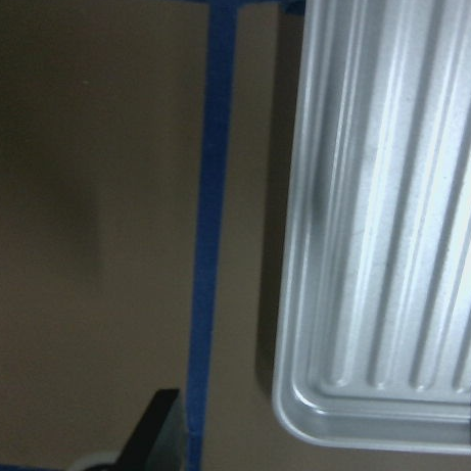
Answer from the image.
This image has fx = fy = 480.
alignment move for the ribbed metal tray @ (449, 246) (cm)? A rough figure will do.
5 centimetres to the right, then 4 centimetres up
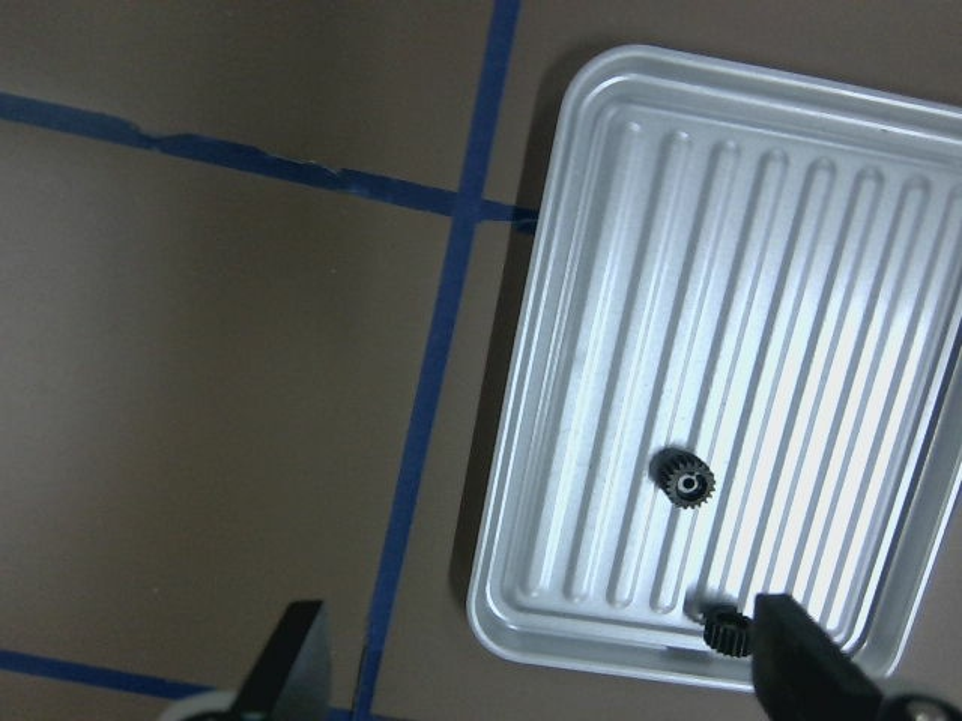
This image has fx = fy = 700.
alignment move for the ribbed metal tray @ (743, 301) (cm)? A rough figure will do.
10 centimetres to the right, then 7 centimetres up
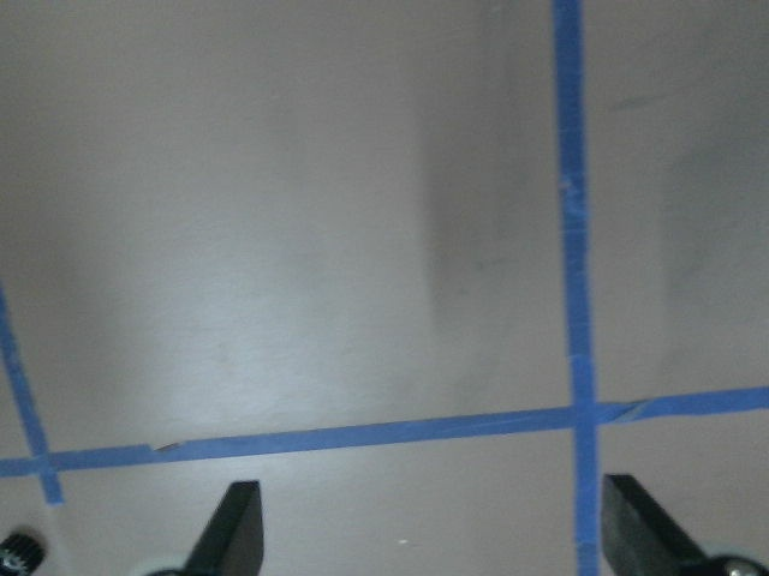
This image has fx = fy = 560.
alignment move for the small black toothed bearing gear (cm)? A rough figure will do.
19 centimetres to the left, then 9 centimetres down
